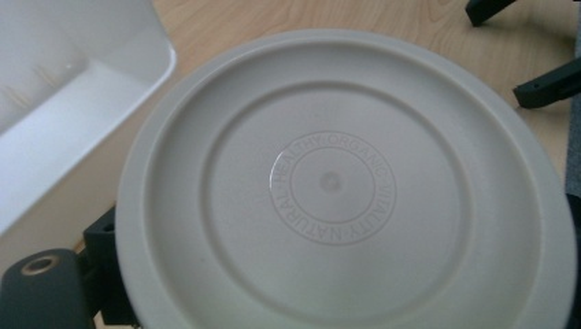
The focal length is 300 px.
### distance the bin at (62, 103) and the spot at (73, 115)
The bin at (62, 103) and the spot at (73, 115) sit about 1.9 cm from each other.

### Is it the spot at (340, 26) or the bin at (62, 103) that's closer to the camera?
Of the spot at (340, 26) and the bin at (62, 103), the shallower in depth is the bin at (62, 103).

### Tell me the depth offset from the spot at (539, 96) to the spot at (498, 74).
Behind the spot at (539, 96), at a greater camera distance, sits the spot at (498, 74), by 3.8 cm.

### Between the spot at (73, 115) and the spot at (10, 204), which is nearer the lens?
In the comparison between the spot at (10, 204) and the spot at (73, 115), the closer to the camera is the spot at (10, 204).

### What's the camera depth reading for the spot at (269, 80)?
In this image, the depth of the spot at (269, 80) is roughly 8.5 cm.

### How far from the spot at (498, 74) is the spot at (340, 26)?
The spot at (340, 26) and the spot at (498, 74) are 12.9 cm apart.

